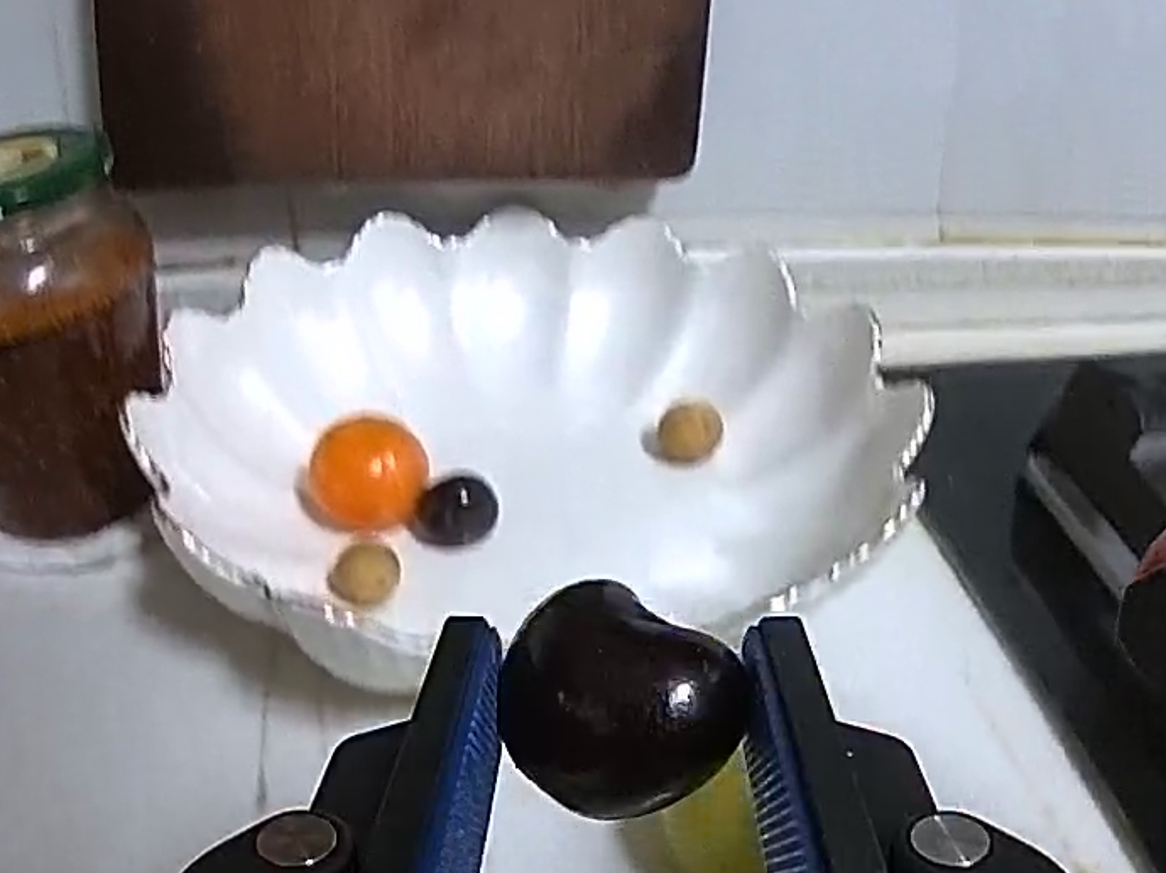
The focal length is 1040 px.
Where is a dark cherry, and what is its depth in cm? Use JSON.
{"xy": [617, 708], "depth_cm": 11.0}
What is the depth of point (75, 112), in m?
0.427
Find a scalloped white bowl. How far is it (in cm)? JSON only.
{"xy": [524, 350], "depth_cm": 47.7}
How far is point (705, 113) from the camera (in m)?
0.493
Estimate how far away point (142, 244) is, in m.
0.358
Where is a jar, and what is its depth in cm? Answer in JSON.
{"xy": [26, 274], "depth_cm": 31.4}
